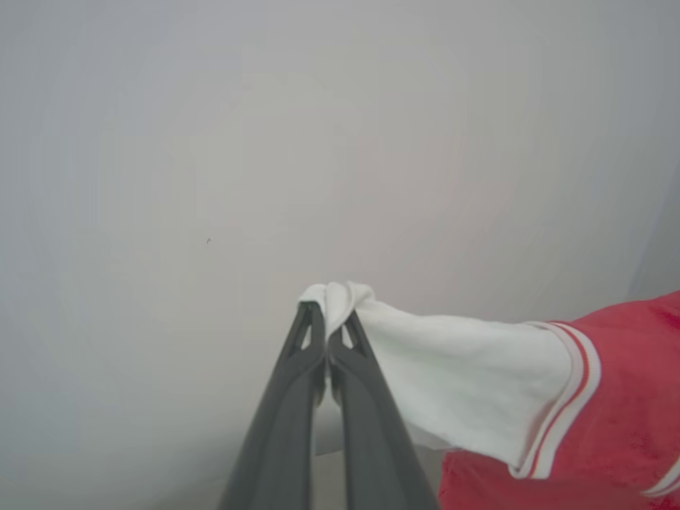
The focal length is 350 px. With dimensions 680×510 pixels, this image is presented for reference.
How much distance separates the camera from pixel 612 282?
636 millimetres

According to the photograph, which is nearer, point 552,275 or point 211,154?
point 211,154

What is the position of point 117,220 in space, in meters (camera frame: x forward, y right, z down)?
(0.418, -0.274, -0.042)

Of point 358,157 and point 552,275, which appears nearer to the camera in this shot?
point 358,157

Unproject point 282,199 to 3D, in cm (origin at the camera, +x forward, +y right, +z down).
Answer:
(44.7, -7.3, -7.2)

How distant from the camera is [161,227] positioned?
1.422 feet

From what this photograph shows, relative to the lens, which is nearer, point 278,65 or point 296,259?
point 278,65

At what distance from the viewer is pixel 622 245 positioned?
0.595m

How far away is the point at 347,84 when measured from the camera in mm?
396

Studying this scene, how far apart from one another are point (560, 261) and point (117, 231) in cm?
66.9

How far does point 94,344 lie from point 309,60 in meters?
0.474

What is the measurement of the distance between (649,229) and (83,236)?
86.4 cm

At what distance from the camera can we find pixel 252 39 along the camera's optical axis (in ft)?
1.164

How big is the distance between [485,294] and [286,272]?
33.7 centimetres

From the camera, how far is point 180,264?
1.516 ft

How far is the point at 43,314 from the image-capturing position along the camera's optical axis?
44.3 centimetres

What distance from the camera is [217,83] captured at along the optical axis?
37.0cm

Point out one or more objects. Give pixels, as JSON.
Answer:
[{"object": "white sleeve", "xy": [467, 369]}]
